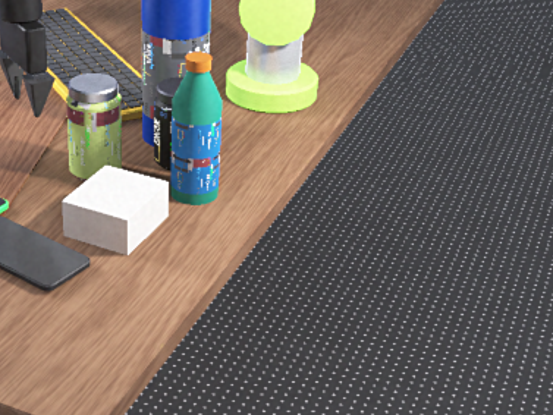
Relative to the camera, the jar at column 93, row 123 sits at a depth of 3.9 ft.
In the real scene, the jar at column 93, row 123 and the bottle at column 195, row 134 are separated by 0.4 ft, point to point.
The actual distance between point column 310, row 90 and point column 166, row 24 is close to 0.9 ft.
